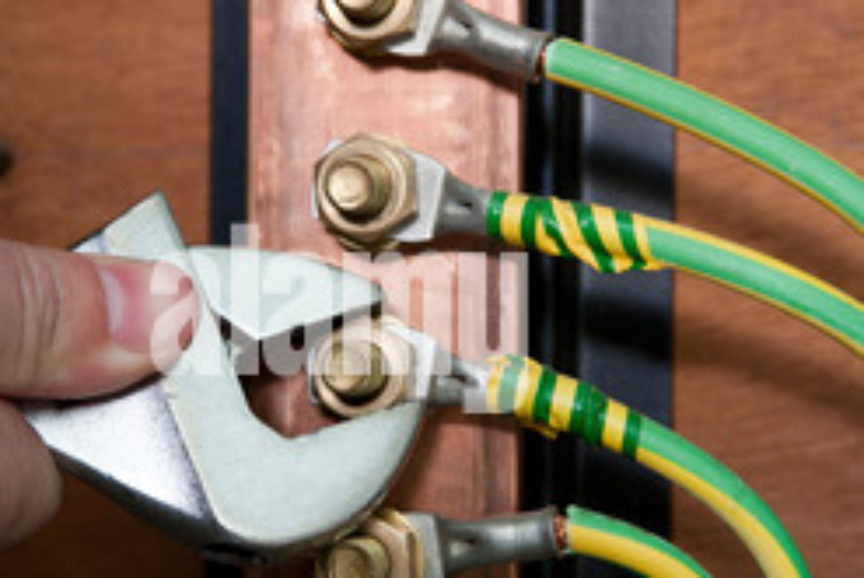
[request] From this vantage point, how far off is the metal wrench in cm?
[reply] About 41 centimeters.
[request] From this vantage point, how far off is the striped earth wire at column 767, row 551 in cm?
[reply] About 42 centimeters.
[request] The metal wrench width in cm?
[reply] About 7 centimeters.
